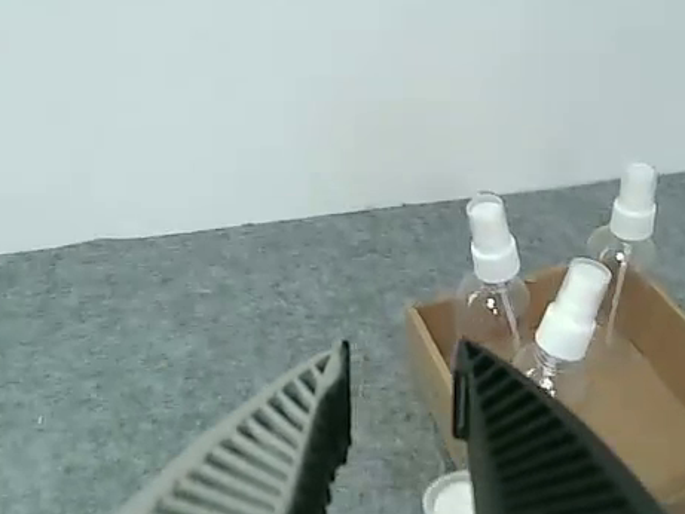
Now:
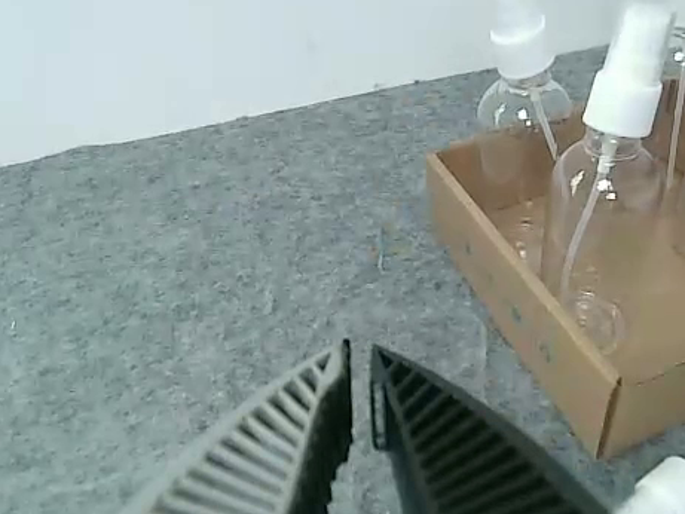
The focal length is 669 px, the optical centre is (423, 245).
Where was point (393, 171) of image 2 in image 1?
[377, 297]
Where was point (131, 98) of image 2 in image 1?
[152, 204]
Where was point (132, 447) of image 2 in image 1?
out of view
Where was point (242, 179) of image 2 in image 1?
[245, 289]
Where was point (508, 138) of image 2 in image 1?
[479, 313]
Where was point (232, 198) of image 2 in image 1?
[235, 308]
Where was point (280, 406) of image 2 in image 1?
on the gripper
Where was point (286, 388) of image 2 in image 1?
on the gripper
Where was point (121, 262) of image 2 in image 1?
[135, 364]
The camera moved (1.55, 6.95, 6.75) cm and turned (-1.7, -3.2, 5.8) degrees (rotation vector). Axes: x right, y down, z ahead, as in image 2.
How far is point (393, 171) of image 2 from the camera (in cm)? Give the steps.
Same point in image 1: (377, 297)
Lens distortion: small
Corrected for the turn = (377, 297) rotated by (1.7, 3.2, -5.8) degrees = (419, 279)
Shift in y = 279 − 171 = 108 px
Pixels from centre = 279 − 245 = 34 px
Depth = (focal length × move down − pixels from centre × move ahead) / shift = (669 × 6.95 − 34 × 6.75) / 108 = (4649.55 − 229.5) / 108 = 4420.05 / 108 = 40.9 cm
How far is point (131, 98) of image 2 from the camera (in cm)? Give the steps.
Same point in image 1: (152, 204)
Lens distortion: small
Corrected for the turn = (152, 204) rotated by (1.7, 3.2, -5.8) degrees = (190, 210)
Shift in y = 210 − 98 = 112 px
Pixels from centre = 210 − 245 = -35 px
Depth = (focal length × move down − pixels from centre × move ahead) / shift = (669 × 6.95 − (-35) × 6.75) / 112 = (4649.55 − (-236.25)) / 112 = 4885.8 / 112 = 43.6 cm
